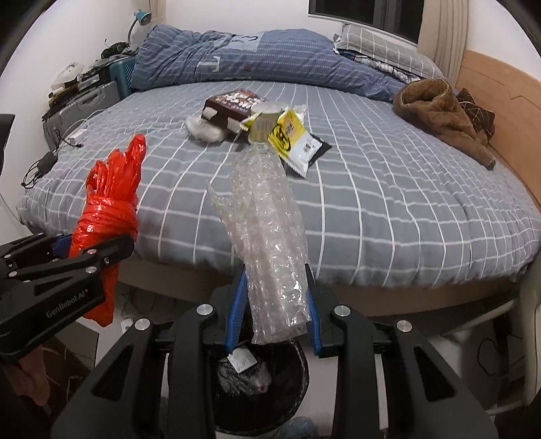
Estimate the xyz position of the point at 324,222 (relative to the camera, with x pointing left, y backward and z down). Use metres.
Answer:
(-0.056, -0.237, 0.002)

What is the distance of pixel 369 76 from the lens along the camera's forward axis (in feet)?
2.52

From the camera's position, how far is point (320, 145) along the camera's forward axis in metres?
0.34

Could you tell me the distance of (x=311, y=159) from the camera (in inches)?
12.44

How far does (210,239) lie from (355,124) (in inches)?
18.31

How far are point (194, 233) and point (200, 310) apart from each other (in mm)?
177

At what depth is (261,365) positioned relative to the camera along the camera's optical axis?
1.637ft

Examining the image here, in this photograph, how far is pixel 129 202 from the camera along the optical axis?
14.1cm

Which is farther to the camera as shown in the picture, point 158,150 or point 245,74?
point 245,74

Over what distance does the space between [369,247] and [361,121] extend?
1.442ft

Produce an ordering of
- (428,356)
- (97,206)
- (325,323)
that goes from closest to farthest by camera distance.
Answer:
(428,356) < (325,323) < (97,206)

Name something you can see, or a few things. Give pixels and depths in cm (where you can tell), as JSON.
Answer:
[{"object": "yellow snack wrapper", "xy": [291, 135], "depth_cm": 29.9}, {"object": "brown garment", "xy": [440, 111]}, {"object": "grey checked bed", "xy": [389, 189], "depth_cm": 29.0}, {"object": "blue duvet", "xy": [257, 57], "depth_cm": 75.6}]

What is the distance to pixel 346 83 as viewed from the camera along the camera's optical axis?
79.9cm

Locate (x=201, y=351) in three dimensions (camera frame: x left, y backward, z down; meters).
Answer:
(0.024, -0.055, 0.042)

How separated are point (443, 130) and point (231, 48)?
1003 mm

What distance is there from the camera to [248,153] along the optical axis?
157 millimetres

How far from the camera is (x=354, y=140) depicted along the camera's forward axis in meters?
0.40

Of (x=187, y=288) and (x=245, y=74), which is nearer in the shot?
(x=187, y=288)
